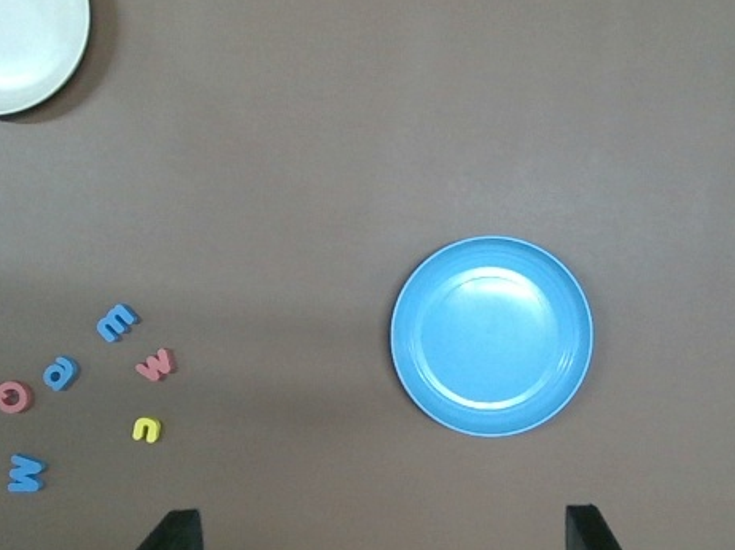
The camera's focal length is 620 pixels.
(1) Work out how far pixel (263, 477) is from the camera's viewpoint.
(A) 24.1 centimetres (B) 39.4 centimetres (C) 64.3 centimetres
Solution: C
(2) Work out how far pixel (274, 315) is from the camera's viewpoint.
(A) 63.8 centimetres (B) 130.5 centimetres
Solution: A
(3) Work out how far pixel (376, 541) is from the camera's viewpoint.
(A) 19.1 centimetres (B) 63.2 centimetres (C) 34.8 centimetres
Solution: B
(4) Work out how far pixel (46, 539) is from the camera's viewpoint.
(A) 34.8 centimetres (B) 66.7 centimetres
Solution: B
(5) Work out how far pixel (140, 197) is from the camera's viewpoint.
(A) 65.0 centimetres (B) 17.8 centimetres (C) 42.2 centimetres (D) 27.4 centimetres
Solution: A
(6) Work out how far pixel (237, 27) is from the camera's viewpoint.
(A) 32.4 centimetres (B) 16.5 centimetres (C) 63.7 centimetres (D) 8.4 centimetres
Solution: C
